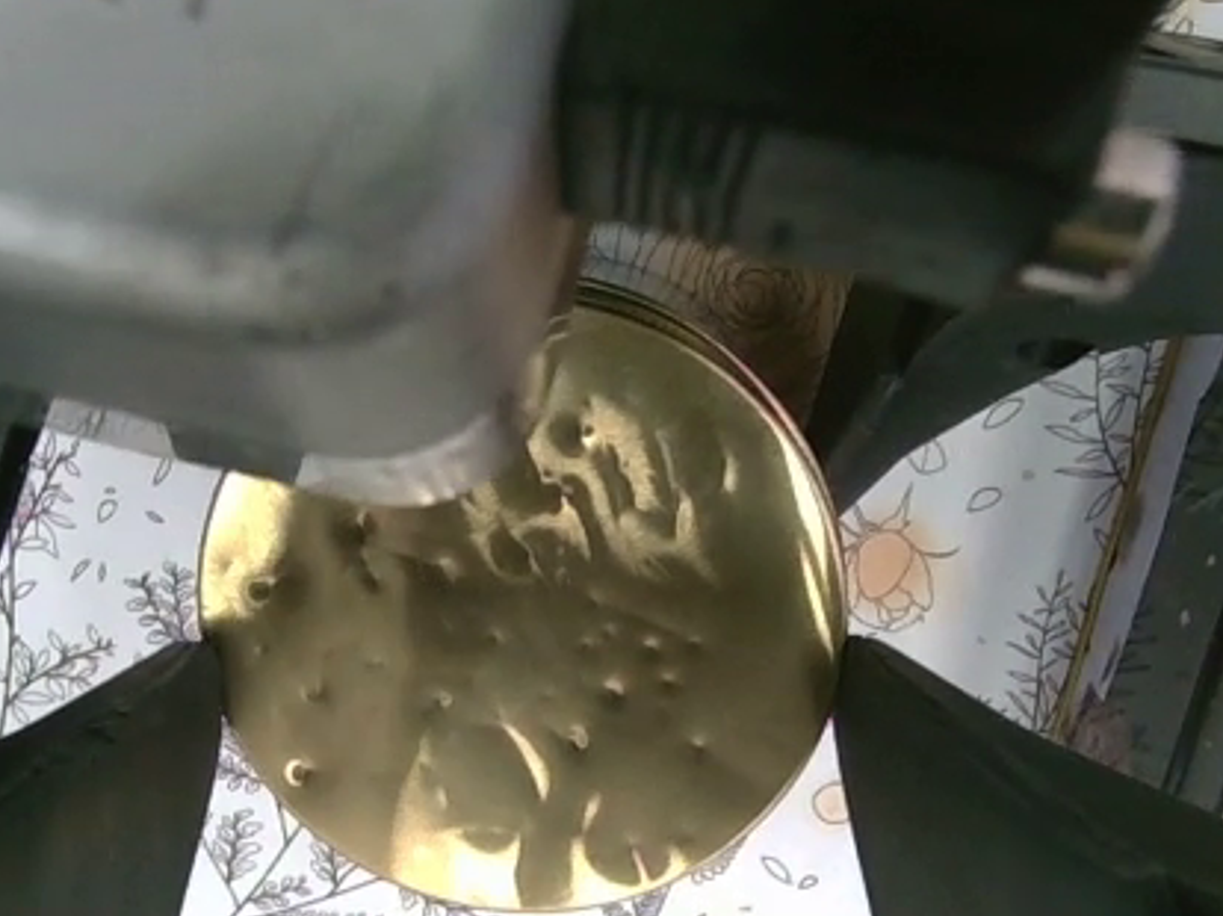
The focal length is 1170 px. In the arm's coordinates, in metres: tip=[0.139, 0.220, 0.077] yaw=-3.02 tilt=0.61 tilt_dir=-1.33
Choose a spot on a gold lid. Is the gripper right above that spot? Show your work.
Gold lid: pixel (533, 689)
Spot straight below the gripper: (528, 667)
Error right in the picture ≈ 0.001 m
Error up in the picture ≈ -0.002 m
Picture right, in the arm's axes = (cos(yaw), sin(yaw)) = (cos(-3.02), sin(-3.02)) = (-0.993, -0.121)
Picture up, in the arm's axes = (-sin(yaw), cos(yaw)) = (0.121, -0.993)
Move = error right × picture right + error up × picture up = 0.001 × (-0.993, -0.121) + (-0.002) × (0.121, -0.993) = (-0.001, 0.002) m
New position = tip + move = (0.139, 0.220) + (-0.001, 0.002) = (0.138, 0.222) m
Length of the move = √((-0.001)² + 0.002²) = 0.002 m
Lined up (within 0.02 m)? 0.002 < 0.02, so yes
